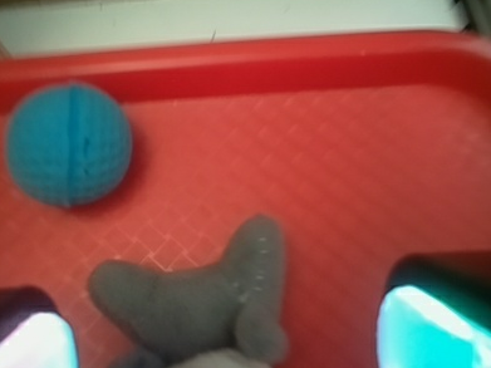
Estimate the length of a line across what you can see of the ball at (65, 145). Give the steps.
Actual span ≈ 4.5 cm
Opposite edges: (6, 145), (132, 145)
Span in pixels = 132 − 6 = 126 px
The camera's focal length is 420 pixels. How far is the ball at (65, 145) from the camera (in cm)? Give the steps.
Depth = focal length × actual span ÷ span in pixels = 420 × 4.5 ÷ 126 = 15.0 cm
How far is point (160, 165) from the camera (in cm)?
17.5
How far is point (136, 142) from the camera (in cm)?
17.7
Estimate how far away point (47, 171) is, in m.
0.144
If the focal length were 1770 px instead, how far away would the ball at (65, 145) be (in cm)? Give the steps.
Depth = focal length × actual span ÷ span in pixels = 1770 × 4.5 ÷ 126 = 63.2 cm
